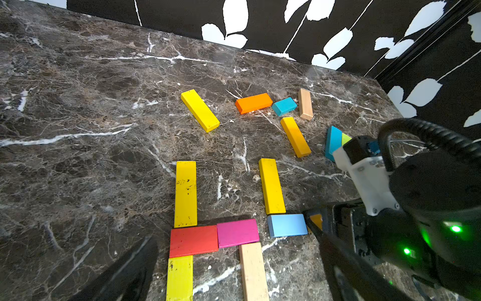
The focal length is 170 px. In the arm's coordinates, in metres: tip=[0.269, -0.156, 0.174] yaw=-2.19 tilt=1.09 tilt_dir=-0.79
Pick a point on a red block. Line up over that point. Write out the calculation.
Red block: pixel (193, 240)
Going straight down, the gripper lands at: (199, 256)
Gap right in the image ≈ -0.013 m
Gap up in the image ≈ 0.014 m
Image right, in the arm's axes = (cos(yaw), sin(yaw)) = (cos(-2.19), sin(-2.19)) = (-0.580, -0.814)
Image up, in the arm's axes = (-sin(yaw), cos(yaw)) = (0.814, -0.580)
Move = gap right · image right + gap up · image up = -0.013 · (-0.580, -0.814) + 0.014 · (0.814, -0.580) = (0.019, 0.002) m
Goal = tip + move = (0.269, -0.156) + (0.019, 0.002) = (0.288, -0.154) m
Length of the move = √(0.019² + 0.002²) = 0.019 m
Lined up to begin with (within 0.02 m)? 0.019 < 0.02, so yes
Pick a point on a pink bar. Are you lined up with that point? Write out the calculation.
Pink bar: pixel (239, 232)
Going straight down, the gripper lands at: (199, 256)
Gap right in the image ≈ 0.050 m
Gap up in the image ≈ 0.026 m
Image right, in the arm's axes = (cos(yaw), sin(yaw)) = (cos(-2.19), sin(-2.19)) = (-0.580, -0.814)
Image up, in the arm's axes = (-sin(yaw), cos(yaw)) = (0.814, -0.580)
Move = gap right · image right + gap up · image up = 0.050 · (-0.580, -0.814) + 0.026 · (0.814, -0.580) = (-0.008, -0.056) m
Goal = tip + move = (0.269, -0.156) + (-0.008, -0.056) = (0.261, -0.212) m
Length of the move = √((-0.008)² + (-0.056)²) = 0.057 m
Lined up (within 0.02 m)? 0.057 ≥ 0.02, so no
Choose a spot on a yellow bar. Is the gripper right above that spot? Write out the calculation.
Yellow bar: pixel (209, 122)
Going straight down, the gripper lands at: (199, 256)
Gap right in the image ≈ -0.008 m (measured parallel to the ground, though from here the point appears right of the landing spot)
Gap up in the image ≈ 0.198 m
Image right, in the arm's axes = (cos(yaw), sin(yaw)) = (cos(-2.19), sin(-2.19)) = (-0.580, -0.814)
Image up, in the arm's axes = (-sin(yaw), cos(yaw)) = (0.814, -0.580)
Move = gap right · image right + gap up · image up = -0.008 · (-0.580, -0.814) + 0.198 · (0.814, -0.580) = (0.166, -0.108) m
Goal = tip + move = (0.269, -0.156) + (0.166, -0.108) = (0.435, -0.264) m
Length of the move = √(0.166² + (-0.108)²) = 0.198 m
Lined up (within 0.02 m)? 0.198 ≥ 0.02, so no
